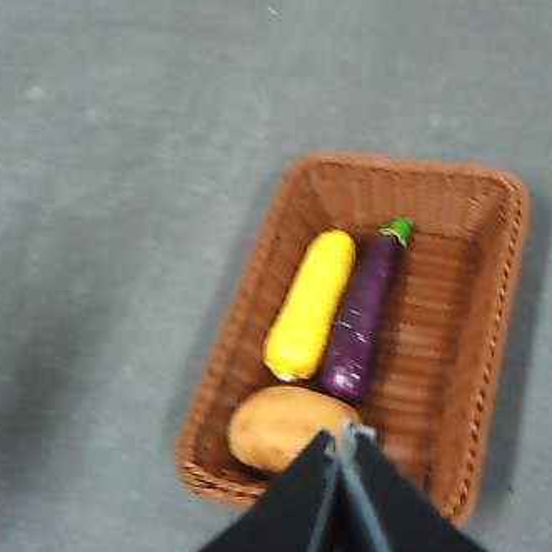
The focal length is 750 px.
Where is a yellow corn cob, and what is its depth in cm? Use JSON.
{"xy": [311, 306], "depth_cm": 53.5}
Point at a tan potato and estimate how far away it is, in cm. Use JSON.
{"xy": [289, 426], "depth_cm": 47.8}
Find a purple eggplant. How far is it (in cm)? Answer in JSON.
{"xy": [364, 319], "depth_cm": 52.8}
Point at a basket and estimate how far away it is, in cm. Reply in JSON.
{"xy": [469, 306], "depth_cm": 56.8}
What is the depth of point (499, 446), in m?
0.523
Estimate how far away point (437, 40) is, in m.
0.743
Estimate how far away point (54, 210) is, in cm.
67.7
